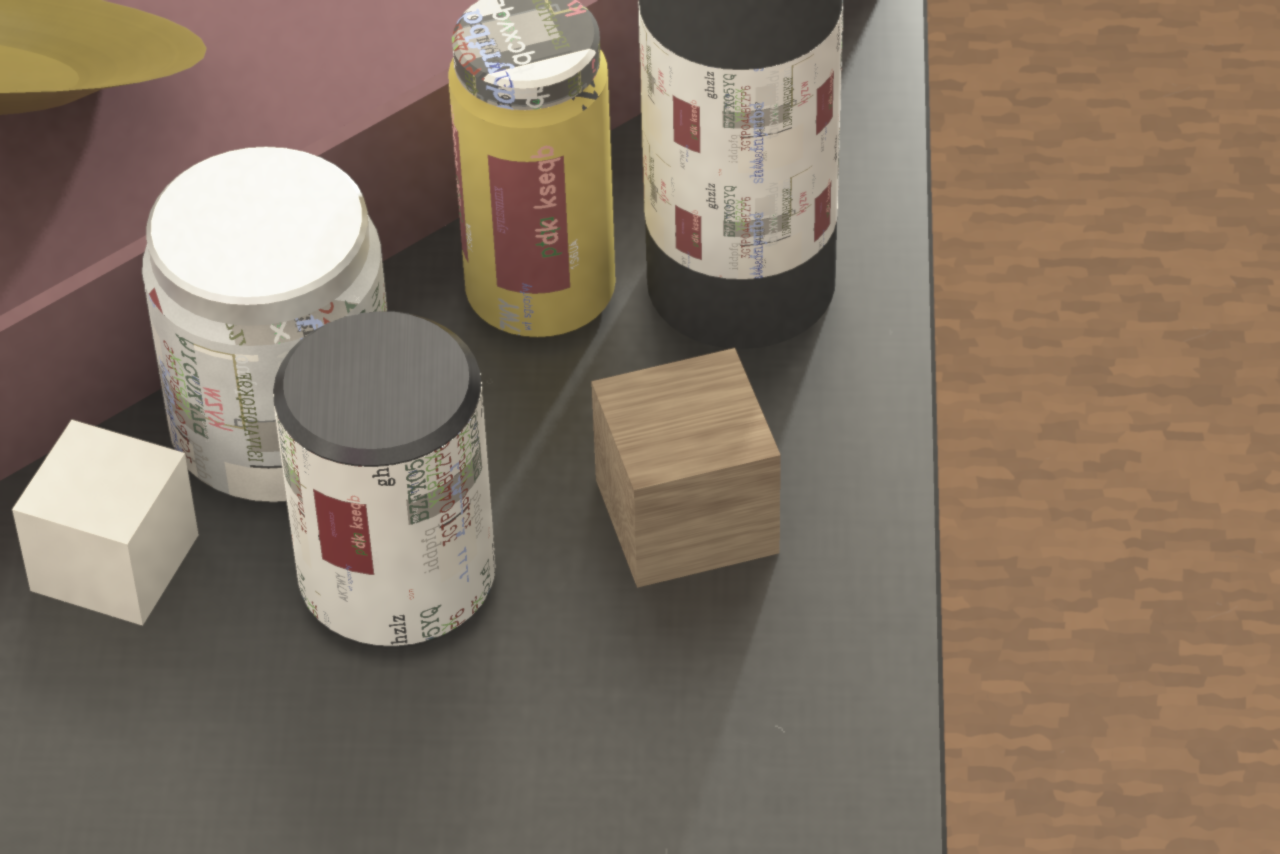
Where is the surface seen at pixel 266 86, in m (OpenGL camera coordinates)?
(-0.158, 0.144, -1.603)

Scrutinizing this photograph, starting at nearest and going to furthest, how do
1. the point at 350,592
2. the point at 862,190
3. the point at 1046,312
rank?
1. the point at 350,592
2. the point at 862,190
3. the point at 1046,312

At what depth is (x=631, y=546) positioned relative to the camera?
1412 mm

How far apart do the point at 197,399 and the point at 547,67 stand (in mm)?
180

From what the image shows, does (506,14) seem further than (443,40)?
No

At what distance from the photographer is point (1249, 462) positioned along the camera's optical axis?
267.7 centimetres

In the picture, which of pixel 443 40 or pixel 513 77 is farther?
pixel 443 40

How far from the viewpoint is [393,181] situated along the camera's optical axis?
1.511 metres

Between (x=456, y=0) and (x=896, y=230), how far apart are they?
0.231 m

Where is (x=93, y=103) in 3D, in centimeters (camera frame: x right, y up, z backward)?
(-23.0, 13.6, -159.8)

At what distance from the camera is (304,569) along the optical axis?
54.81 inches

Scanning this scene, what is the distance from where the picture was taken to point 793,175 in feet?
4.710

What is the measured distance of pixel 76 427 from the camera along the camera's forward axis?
141.6 centimetres

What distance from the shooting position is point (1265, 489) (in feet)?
8.727

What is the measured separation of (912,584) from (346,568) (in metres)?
0.214

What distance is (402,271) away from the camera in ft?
5.028

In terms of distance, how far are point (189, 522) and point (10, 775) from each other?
12.3 centimetres
